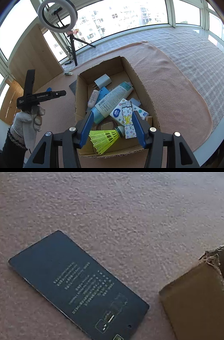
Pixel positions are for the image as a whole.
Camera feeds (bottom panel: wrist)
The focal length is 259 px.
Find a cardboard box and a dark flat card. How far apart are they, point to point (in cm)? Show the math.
Cardboard box: at (206, 304), depth ≈ 15.5 cm
Dark flat card: at (78, 291), depth ≈ 18.2 cm
Offset in the image plane ≈ 8.3 cm
Depth offset = 18.2 − 15.5 = 2.7 cm
Distance = √(offset in the image plane² + depth offset²) = √(8.3² + 2.7²) = 8.7 cm
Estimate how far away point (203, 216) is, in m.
0.269
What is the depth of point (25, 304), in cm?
16.6
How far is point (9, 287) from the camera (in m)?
0.167
